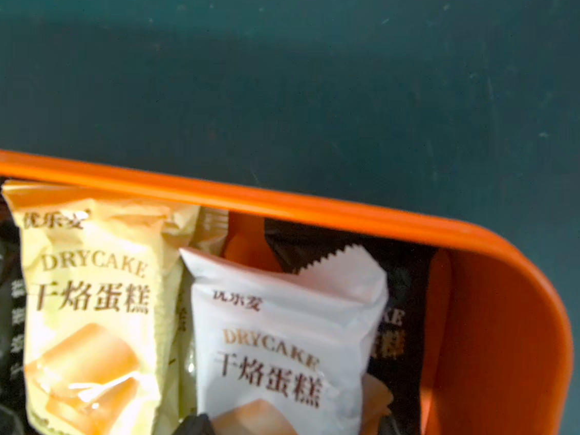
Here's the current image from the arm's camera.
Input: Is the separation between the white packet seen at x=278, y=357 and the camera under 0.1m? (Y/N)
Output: Y
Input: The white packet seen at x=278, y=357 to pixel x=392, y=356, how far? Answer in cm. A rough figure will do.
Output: That's roughly 4cm.
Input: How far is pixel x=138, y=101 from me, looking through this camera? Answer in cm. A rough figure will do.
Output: Roughly 12cm from the viewpoint.
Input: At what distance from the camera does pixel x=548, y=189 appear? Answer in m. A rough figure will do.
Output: The camera is 0.12m from pixel x=548, y=189.
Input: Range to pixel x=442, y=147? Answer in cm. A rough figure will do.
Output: Close to 12cm.
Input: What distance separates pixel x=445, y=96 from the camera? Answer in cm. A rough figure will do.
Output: 12cm.
